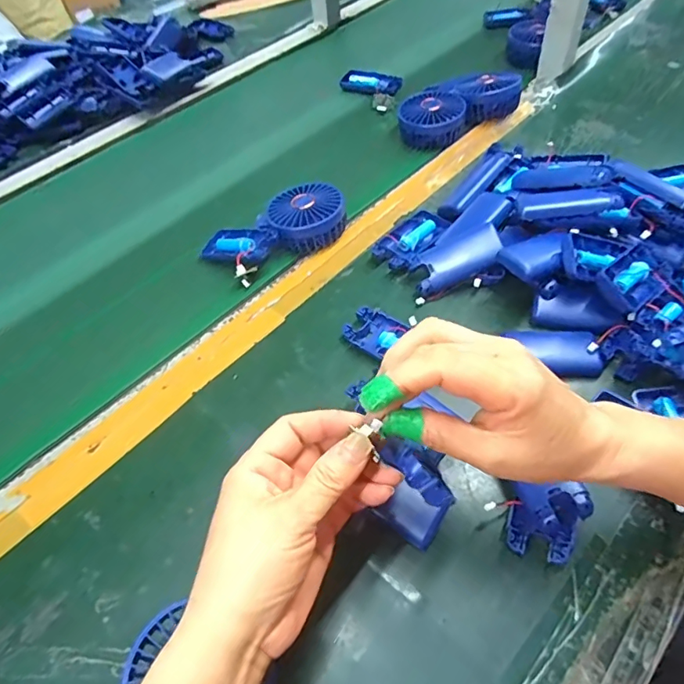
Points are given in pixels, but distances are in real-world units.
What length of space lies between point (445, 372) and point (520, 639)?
0.218m

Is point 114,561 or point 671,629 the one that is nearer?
point 671,629

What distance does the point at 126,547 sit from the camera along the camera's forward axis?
384 millimetres

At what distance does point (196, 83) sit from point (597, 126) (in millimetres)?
581

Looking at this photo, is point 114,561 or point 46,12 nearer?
point 114,561

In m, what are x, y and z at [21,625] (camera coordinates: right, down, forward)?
(-0.225, 0.199, 0.355)

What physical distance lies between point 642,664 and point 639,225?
35.8 cm

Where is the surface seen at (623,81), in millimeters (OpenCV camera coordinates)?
(398, -369, 714)

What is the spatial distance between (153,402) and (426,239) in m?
0.329

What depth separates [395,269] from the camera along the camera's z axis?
52.5 centimetres

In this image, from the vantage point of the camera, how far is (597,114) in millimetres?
665

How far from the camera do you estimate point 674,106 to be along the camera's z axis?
0.671 m

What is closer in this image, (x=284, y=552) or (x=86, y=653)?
(x=284, y=552)

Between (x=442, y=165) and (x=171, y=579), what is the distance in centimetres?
53.2

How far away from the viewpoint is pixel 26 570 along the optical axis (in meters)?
0.376

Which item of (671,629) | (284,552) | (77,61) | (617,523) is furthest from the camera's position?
(77,61)

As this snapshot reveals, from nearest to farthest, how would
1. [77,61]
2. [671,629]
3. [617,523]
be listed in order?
1. [671,629]
2. [617,523]
3. [77,61]

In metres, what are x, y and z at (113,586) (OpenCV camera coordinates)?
(-0.167, 0.179, 0.369)

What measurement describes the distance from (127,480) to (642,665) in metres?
0.390

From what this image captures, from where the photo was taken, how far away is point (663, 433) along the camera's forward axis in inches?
11.19

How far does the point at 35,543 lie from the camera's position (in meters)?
0.386

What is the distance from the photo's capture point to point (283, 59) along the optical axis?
880 mm

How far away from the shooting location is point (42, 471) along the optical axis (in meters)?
0.419
